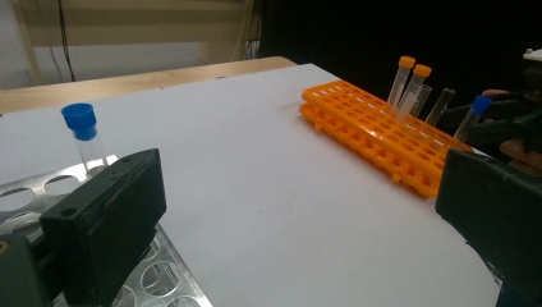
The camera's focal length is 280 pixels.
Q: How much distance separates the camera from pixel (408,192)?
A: 0.4 m.
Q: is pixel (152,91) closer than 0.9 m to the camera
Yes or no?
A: Yes.
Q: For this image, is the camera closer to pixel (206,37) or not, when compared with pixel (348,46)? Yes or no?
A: No.
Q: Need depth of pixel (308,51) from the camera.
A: 1.5 m.
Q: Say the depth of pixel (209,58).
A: 2.1 m.
